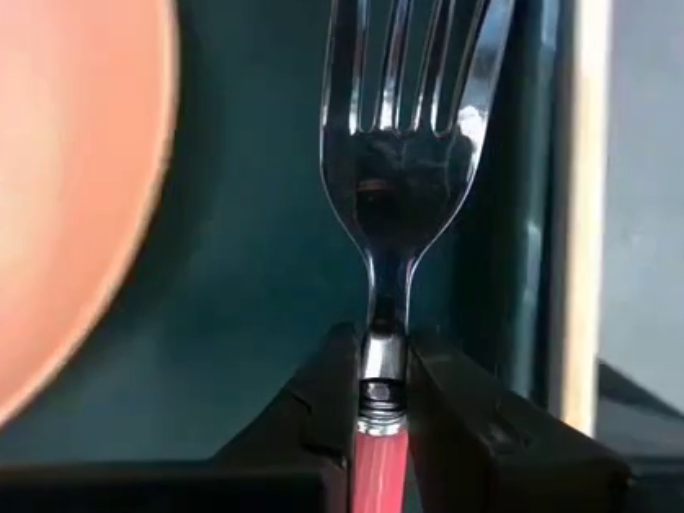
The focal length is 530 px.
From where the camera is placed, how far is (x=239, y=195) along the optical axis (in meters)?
0.18

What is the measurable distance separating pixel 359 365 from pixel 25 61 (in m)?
0.15

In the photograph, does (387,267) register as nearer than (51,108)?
Yes

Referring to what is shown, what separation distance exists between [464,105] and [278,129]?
89 millimetres

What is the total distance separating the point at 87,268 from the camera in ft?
0.48

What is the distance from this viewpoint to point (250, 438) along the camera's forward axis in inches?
2.50

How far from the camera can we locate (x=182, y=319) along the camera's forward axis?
174 millimetres

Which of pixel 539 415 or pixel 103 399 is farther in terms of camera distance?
pixel 103 399

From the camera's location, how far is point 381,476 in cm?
10.0

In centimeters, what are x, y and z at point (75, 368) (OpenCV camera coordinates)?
(-8.6, 3.6, 17.1)

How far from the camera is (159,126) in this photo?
140mm

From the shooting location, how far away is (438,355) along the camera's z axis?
87 mm

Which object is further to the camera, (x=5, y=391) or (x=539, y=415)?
(x=5, y=391)

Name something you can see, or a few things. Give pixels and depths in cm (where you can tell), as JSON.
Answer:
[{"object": "tray floor", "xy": [257, 252]}, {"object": "red-handled fork", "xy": [404, 120], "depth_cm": 10.2}]

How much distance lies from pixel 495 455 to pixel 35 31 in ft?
0.59

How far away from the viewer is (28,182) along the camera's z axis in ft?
0.54

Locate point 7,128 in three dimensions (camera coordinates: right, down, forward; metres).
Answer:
(-0.104, -0.040, 0.165)
